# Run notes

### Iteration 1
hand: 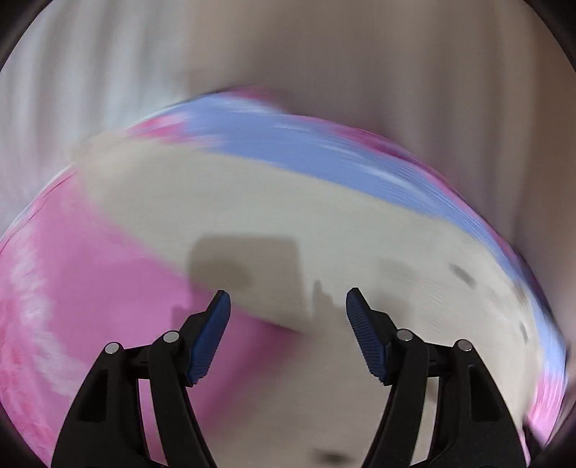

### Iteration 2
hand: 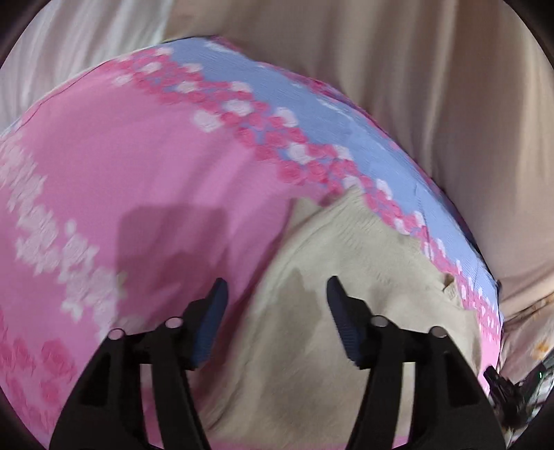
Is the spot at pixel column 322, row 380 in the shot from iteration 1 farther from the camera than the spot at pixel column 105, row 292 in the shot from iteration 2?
Yep
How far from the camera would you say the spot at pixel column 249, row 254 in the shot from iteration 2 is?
16.9cm
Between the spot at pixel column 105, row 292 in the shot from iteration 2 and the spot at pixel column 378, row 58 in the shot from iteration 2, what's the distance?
55.1cm
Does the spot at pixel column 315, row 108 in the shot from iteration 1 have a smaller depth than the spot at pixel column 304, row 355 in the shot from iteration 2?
Nope
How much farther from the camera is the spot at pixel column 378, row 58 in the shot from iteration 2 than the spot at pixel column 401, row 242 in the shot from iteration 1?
8.6cm
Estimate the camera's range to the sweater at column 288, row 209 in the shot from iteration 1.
21.2cm
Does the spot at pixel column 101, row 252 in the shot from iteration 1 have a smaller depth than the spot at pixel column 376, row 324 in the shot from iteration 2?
Nope
